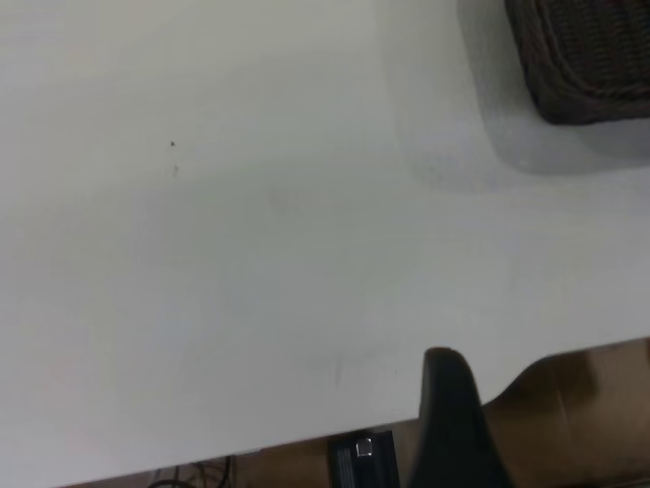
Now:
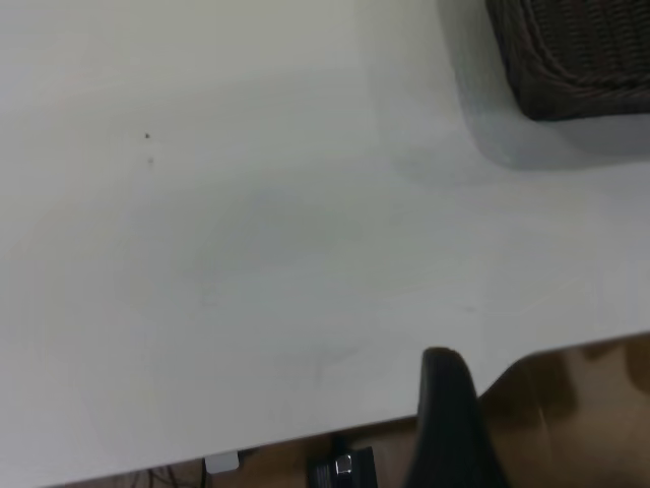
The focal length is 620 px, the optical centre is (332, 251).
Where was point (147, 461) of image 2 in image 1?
[171, 459]
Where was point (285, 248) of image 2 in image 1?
[304, 253]
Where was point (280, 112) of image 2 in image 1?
[299, 117]
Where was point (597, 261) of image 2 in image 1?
[612, 268]
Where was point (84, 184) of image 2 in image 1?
[111, 190]
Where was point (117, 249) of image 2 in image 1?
[142, 254]
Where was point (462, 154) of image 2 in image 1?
[479, 158]
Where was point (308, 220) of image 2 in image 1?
[325, 225]
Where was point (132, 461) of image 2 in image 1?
[158, 458]
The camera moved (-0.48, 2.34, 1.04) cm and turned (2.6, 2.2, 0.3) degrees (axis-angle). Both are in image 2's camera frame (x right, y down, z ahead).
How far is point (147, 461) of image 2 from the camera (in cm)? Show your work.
Same point in image 1: (171, 459)
Lens distortion: small
Corrected for the turn = (171, 459) rotated by (-2.6, -2.2, -0.3) degrees = (144, 494)
Parallax in y = 494 - 461 = 33 px
Pixels from centre = 494 - 251 = 243 px
Depth = (focal length * move down - pixels from centre * move ahead) / parallax = (620 * 2.34 - 243 * 1.04) / 33 = (1450.8 - 252.72) / 33 = 1198.08 / 33 = 36.3 cm
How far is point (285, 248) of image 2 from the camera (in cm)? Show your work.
Same point in image 1: (304, 253)
Lens distortion: small
Corrected for the turn = (304, 253) rotated by (-2.6, -2.2, -0.3) degrees = (280, 281)
Parallax in y = 281 - 248 = 33 px
Pixels from centre = 281 - 251 = 30 px
Depth = (focal length * move down - pixels from centre * move ahead) / parallax = (620 * 2.34 - 30 * 1.04) / 33 = (1450.8 - 31.2) / 33 = 1419.6 / 33 = 43.0 cm
